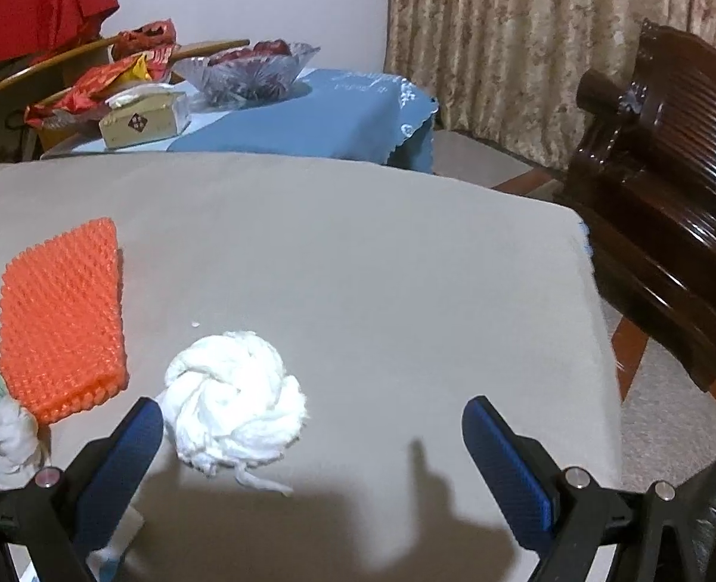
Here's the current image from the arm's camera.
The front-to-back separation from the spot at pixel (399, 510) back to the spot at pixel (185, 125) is 33 centimetres.
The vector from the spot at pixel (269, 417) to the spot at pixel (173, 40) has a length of 141 centimetres.
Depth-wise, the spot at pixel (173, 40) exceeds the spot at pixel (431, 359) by 78 centimetres.
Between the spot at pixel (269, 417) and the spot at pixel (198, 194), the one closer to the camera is the spot at pixel (269, 417).
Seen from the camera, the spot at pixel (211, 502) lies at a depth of 12 centimetres.
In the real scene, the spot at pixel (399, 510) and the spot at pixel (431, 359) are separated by 8 centimetres, point to point.
